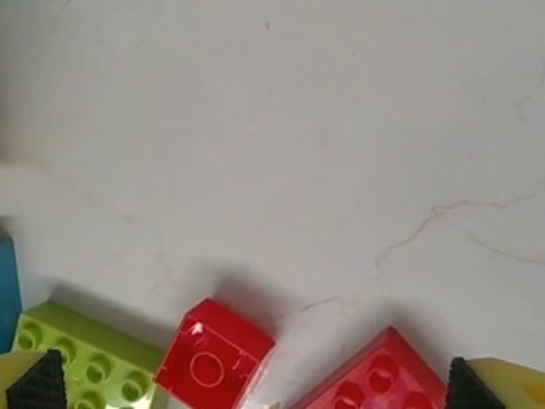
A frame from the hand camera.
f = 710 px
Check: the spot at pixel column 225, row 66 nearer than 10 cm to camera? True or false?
false
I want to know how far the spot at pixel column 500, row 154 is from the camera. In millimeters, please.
About 239 mm from the camera.
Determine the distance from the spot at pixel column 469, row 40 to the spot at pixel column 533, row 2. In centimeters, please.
About 2.3 cm apart.
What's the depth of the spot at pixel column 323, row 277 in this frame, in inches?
Estimated at 10.4 in.
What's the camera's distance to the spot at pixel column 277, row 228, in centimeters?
Estimated at 26.7 cm.
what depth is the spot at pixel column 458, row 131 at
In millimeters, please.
That's 242 mm.
